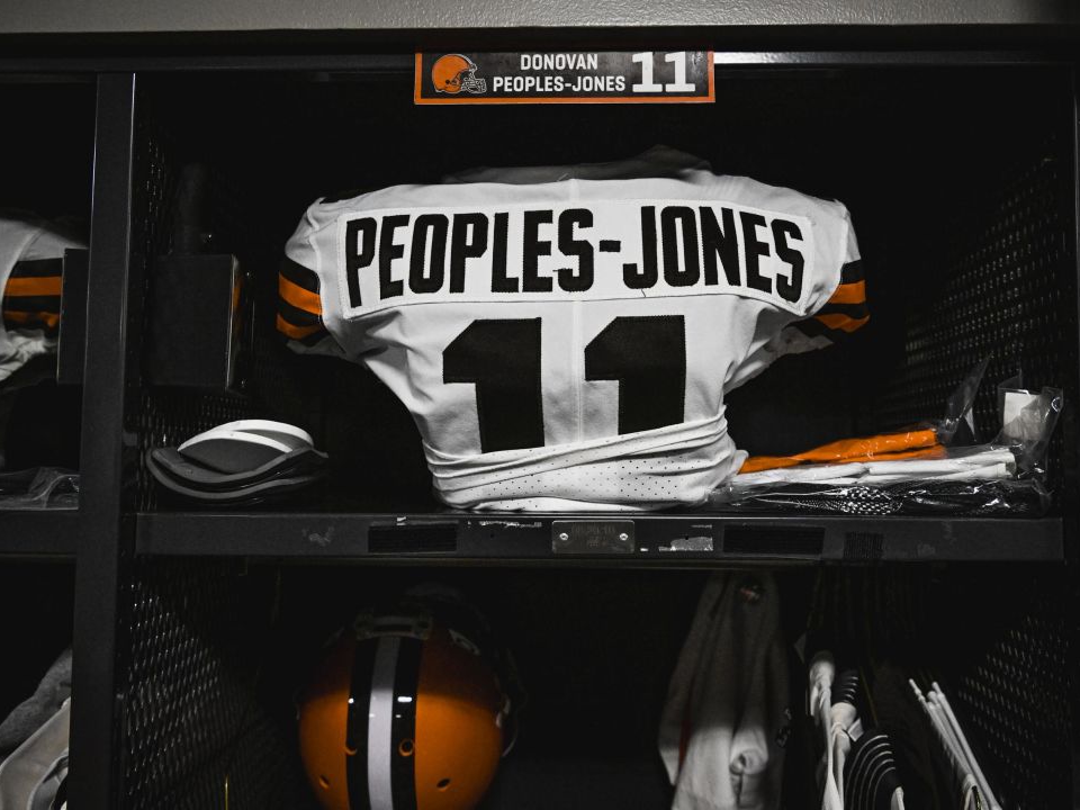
Question: Distance of the hanging garment seen at (x=572, y=322) from camera < 160 cm? Yes or no?
Answer: Yes.

Question: Distance of the black metal shelf seen at (x=597, y=541) from camera < 60 cm? Yes or no?
Answer: No.

Question: Distance of the orange accessory seen at (x=855, y=451) from camera < 130 cm? Yes or no?
Answer: Yes.

Question: Distance of the point at (x=497, y=72) from camera < 200 cm? Yes or no?
Answer: Yes.

Question: Distance of the point at (x=124, y=376) from camera < 60 cm? Yes or no?
Answer: No.

Question: Distance of the point at (x=100, y=302) from camera < 30 cm? Yes or no?
Answer: No.

Question: Please tell me the depth of the point at (x=35, y=7) as seen from the camera. I need it in cm.
Answer: About 83.4 cm.

Question: Find the real distance, not the image one, between the orange accessory seen at (x=855, y=451) and the black metal shelf seen at (x=597, y=541). I need it in cm.
Answer: About 27.9 cm.

